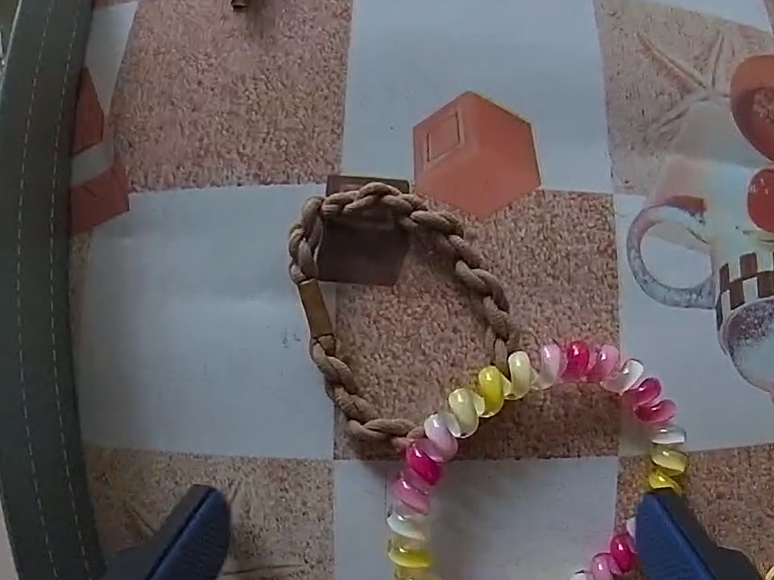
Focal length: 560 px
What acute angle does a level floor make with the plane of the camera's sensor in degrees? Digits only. 8
